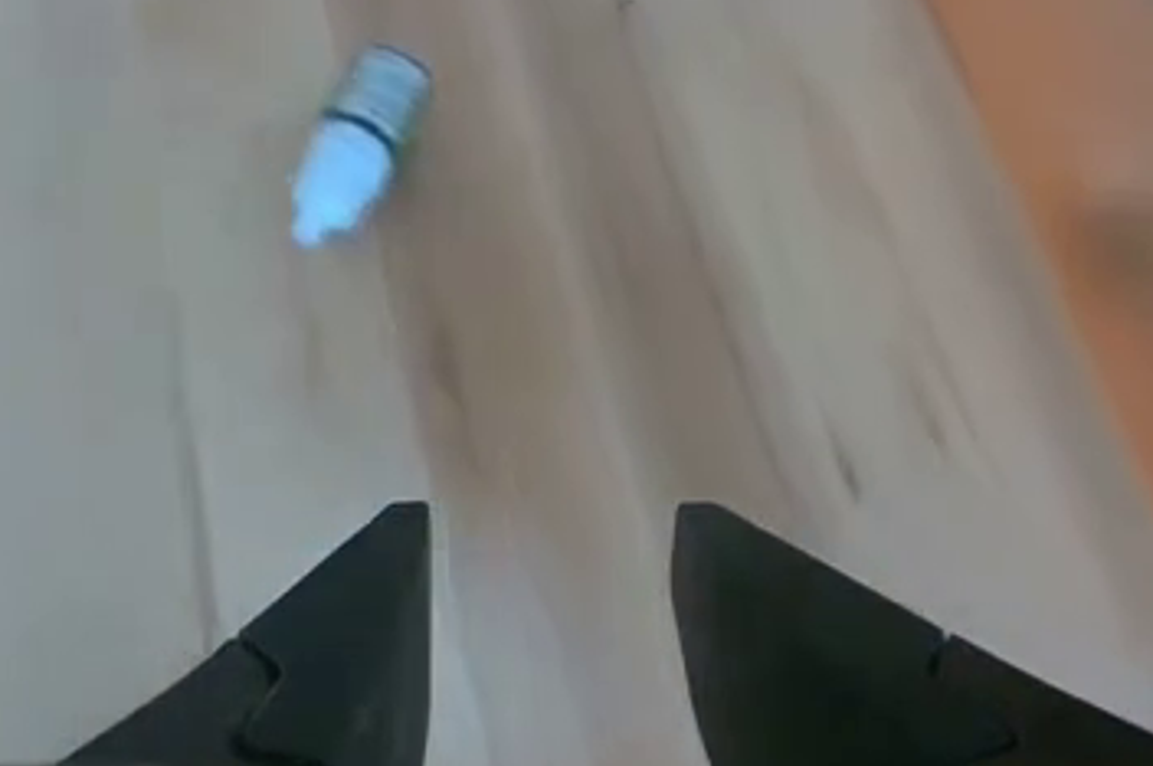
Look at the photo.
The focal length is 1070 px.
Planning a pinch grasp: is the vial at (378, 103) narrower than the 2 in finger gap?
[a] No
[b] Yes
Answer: b
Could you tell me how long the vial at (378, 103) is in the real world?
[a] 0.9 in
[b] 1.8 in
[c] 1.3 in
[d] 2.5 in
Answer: b
